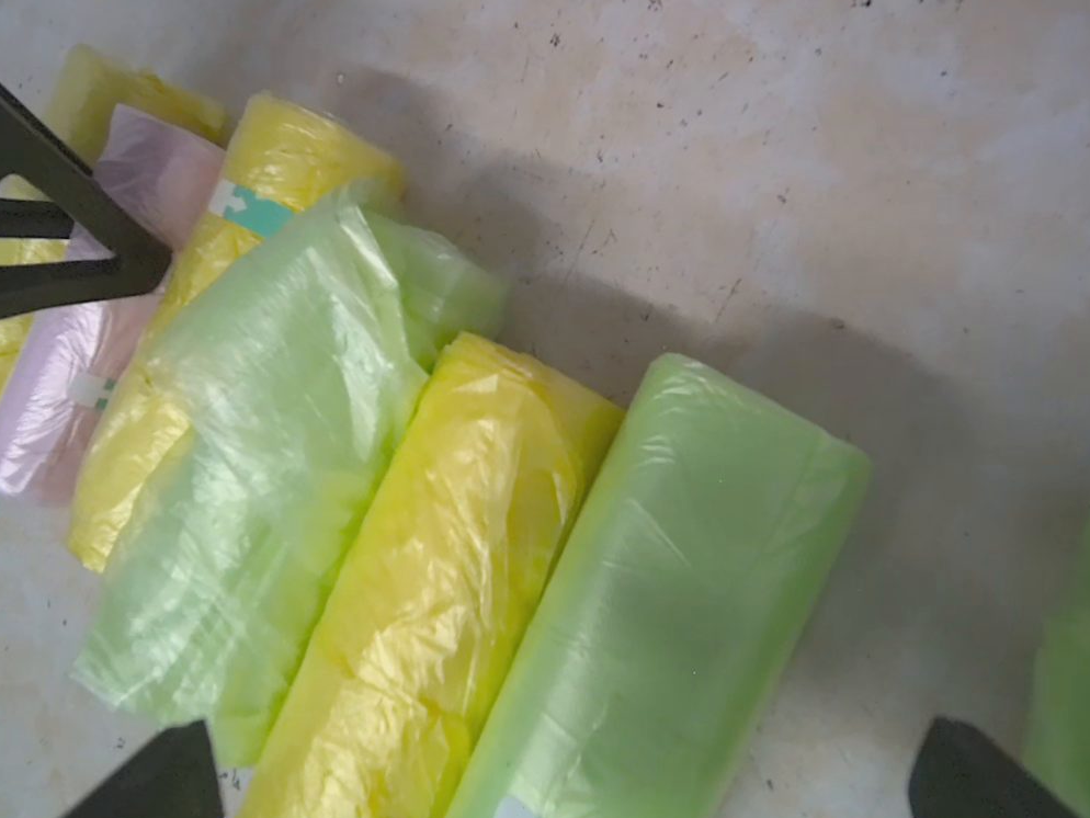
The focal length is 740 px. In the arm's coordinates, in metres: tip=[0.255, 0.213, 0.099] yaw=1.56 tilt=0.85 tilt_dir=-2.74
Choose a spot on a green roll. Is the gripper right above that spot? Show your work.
Green roll: pixel (648, 623)
Spot straight below the gripper: (681, 691)
Gap right in the image ≈ -0.005 m
Gap up in the image ≈ 0.011 m
Image right, in the arm's axes = (cos(yaw), sin(yaw)) = (cos(1.56), sin(1.56)) = (0.011, 1.000)
Image up, in the arm's axes = (-sin(yaw), cos(yaw)) = (-1.000, 0.011)
Move = gap right * image right + gap up * image up = -0.005 * (0.011, 1.000) + 0.011 * (-1.000, 0.011) = (-0.011, -0.005) m
New position = tip + move = (0.255, 0.213) + (-0.011, -0.005) = (0.244, 0.208) m
Distance to move = sqrt((-0.011)^2 + (-0.005)^2) = 0.012 m
Lined up (within 0.02 m)? 0.012 < 0.02, so yes
